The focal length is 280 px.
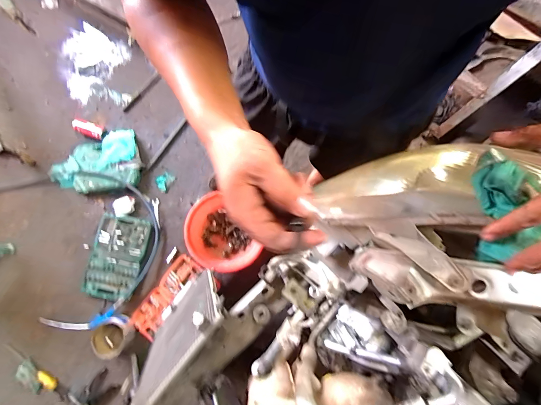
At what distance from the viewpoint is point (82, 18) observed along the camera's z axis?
1.62 metres

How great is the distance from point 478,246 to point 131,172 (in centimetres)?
146.2

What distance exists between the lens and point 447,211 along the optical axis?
0.39 m

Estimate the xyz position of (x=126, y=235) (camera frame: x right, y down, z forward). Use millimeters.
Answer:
(-715, 165, 1382)

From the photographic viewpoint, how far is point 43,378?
121.0 cm

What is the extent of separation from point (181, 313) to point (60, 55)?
1653 millimetres

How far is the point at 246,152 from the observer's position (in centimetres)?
26.1

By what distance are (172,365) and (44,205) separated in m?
1.13

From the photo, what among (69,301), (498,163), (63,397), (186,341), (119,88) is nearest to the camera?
(498,163)

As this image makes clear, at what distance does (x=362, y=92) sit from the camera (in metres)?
0.39

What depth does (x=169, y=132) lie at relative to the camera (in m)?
1.53

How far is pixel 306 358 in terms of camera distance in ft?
1.95

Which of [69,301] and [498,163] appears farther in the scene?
[69,301]

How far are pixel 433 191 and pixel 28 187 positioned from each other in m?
1.73

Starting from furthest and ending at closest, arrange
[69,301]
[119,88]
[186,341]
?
[119,88], [69,301], [186,341]

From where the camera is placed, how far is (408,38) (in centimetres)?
30.4

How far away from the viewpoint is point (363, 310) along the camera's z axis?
1.680 ft

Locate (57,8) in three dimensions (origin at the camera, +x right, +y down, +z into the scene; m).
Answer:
(-1.344, -1.221, 1.755)

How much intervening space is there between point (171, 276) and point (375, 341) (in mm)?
1050

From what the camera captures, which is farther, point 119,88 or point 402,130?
point 119,88

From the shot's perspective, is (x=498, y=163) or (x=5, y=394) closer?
(x=498, y=163)

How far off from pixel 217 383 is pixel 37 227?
122.8cm

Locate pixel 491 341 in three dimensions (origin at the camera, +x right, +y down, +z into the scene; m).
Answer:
(0.372, 0.235, 0.468)
